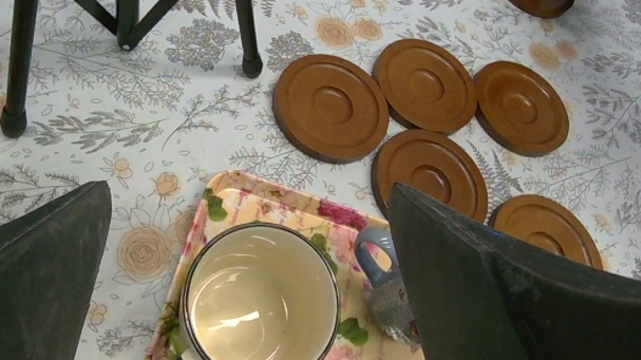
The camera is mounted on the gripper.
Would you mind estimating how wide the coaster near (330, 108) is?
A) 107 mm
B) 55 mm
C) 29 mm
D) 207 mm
A) 107 mm
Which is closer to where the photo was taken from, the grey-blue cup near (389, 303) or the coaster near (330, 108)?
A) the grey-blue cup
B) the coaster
A) the grey-blue cup
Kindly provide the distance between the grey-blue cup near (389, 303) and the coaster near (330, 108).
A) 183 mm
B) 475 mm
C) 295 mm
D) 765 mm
A) 183 mm
